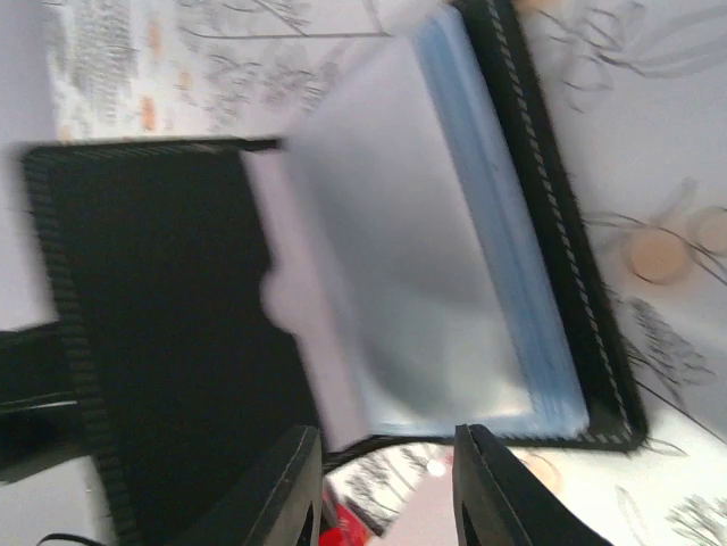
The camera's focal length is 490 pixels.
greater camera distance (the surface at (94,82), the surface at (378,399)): The surface at (94,82)
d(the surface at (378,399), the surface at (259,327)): 4.1 cm
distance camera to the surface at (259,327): 13.9 cm
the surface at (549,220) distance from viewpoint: 10.1 cm
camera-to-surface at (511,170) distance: 10.4 cm
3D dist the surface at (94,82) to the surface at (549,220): 35.6 cm
